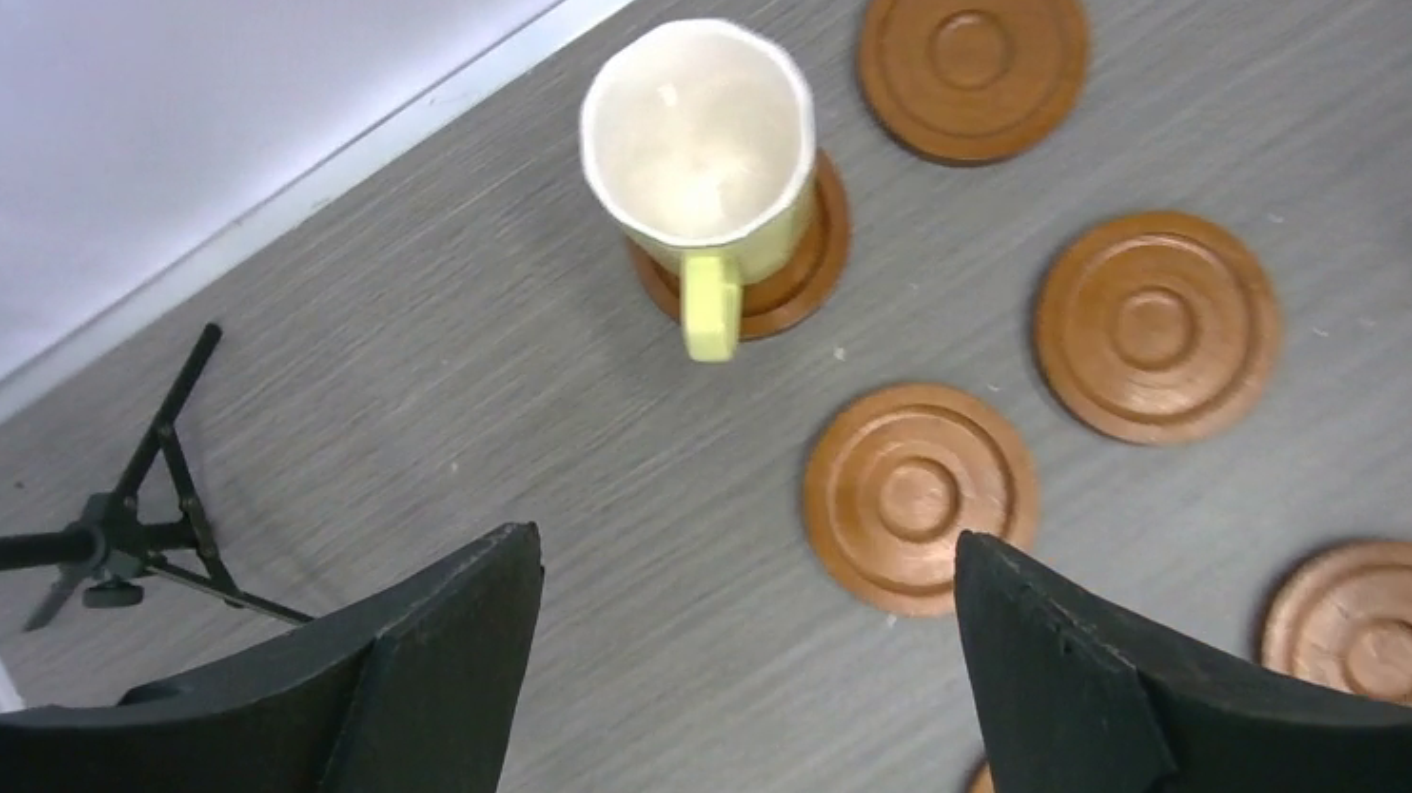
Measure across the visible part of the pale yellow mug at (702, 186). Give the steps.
Physical size ≈ 7.8 cm
Edge pixels: (624, 234), (813, 120)
Size in the image = √((813 − 624)² + (234 − 120)²) = 221 px
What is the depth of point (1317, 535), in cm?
38.1
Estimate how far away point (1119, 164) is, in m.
0.40
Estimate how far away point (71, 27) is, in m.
0.30
